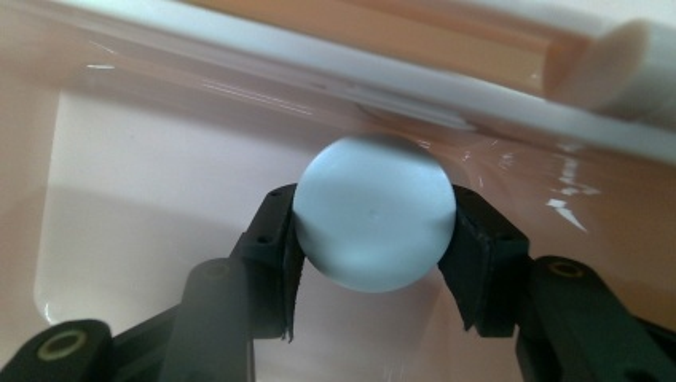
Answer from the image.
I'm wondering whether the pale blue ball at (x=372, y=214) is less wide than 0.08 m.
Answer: yes
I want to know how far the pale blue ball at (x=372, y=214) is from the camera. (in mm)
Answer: approx. 84 mm
